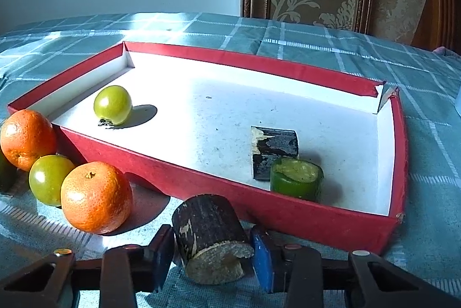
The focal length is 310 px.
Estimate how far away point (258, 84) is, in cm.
32.4
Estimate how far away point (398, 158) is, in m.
0.192
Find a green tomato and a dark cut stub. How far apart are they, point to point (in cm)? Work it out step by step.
Green tomato: pixel (113, 105), depth: about 24.8 cm
Dark cut stub: pixel (275, 151), depth: about 19.2 cm
Difference in the image plane: about 12.8 cm
Depth difference = 24.8 - 19.2 = 5.6 cm
Distance = sqrt(difference in the image plane^2 + depth difference^2) = sqrt(12.8^2 + 5.6^2) = 14.0 cm
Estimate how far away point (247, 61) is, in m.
0.322
